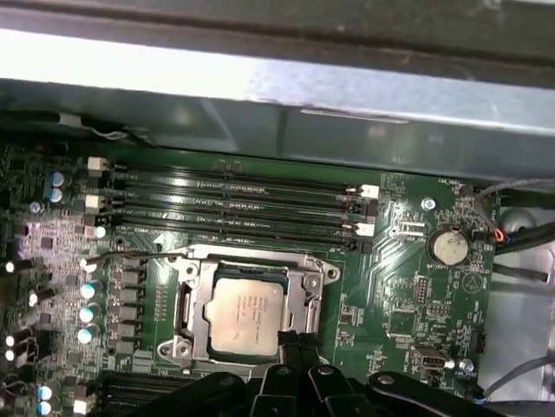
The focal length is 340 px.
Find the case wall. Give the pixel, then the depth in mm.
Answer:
(286, 131), 127 mm

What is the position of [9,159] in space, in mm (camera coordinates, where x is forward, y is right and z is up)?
(198, -156, 31)

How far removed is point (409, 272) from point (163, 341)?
0.152 m

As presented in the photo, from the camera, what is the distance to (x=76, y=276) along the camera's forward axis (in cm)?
20.1

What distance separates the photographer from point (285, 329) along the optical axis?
19.6 cm

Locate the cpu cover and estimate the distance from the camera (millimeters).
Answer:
(260, 260), 201 millimeters

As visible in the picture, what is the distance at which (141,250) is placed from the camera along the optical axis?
201mm

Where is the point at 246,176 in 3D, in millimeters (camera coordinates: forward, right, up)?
(199, -18, 21)

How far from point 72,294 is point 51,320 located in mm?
21

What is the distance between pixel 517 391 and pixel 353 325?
0.122m

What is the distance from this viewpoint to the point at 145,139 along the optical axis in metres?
0.193

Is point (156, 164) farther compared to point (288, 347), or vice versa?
point (156, 164)

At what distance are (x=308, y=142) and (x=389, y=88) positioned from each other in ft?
0.303

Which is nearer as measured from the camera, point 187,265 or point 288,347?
point 288,347

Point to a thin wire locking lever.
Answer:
(131, 255)

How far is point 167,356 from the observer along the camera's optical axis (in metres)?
0.203

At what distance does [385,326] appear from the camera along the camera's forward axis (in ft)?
0.672

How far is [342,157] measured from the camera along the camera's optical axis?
17.5cm

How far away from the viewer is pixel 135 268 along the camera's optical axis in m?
0.199

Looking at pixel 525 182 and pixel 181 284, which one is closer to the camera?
pixel 525 182
